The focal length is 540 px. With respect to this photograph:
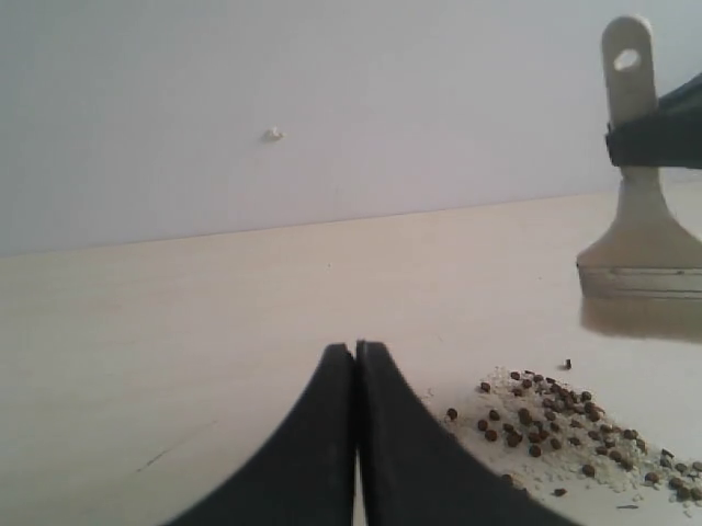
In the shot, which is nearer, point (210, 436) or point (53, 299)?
point (210, 436)

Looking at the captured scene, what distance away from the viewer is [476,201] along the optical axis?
0.792 meters

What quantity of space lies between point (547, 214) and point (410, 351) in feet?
1.307

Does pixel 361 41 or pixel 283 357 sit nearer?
pixel 283 357

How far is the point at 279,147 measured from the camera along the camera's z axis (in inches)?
25.94

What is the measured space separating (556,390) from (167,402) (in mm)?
303

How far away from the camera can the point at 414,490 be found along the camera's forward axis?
0.065 m

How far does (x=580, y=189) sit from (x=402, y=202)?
11.92 inches

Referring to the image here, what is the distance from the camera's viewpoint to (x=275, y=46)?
23.78 inches

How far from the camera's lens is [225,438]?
1.251 feet

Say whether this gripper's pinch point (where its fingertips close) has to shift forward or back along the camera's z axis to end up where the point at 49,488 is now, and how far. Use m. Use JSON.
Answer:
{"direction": "forward", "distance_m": 0.222}

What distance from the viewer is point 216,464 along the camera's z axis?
14.23 inches

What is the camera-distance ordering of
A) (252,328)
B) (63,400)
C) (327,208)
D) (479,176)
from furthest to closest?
(479,176), (327,208), (252,328), (63,400)

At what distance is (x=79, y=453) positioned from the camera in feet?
1.205

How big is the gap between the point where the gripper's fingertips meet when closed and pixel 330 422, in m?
0.037

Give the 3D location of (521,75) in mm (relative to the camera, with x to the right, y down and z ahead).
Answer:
(228, -217, 719)

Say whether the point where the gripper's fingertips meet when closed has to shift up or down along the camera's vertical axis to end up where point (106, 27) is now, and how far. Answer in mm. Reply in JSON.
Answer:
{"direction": "up", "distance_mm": 243}

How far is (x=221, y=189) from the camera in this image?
0.660 metres

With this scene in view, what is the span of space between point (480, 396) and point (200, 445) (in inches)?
8.39

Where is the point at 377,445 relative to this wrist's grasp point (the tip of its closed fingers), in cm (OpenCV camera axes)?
(0.2, -0.2, -4.2)

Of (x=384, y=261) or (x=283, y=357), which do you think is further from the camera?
(x=384, y=261)

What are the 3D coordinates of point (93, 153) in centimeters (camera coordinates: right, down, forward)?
(-27.9, -9.3, 59.6)

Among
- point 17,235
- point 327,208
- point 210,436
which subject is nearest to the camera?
point 210,436

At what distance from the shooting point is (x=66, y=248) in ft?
2.081

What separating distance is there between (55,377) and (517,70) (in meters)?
0.628

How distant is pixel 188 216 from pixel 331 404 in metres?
0.609

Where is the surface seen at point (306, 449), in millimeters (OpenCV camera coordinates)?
(-6, 30, 76)
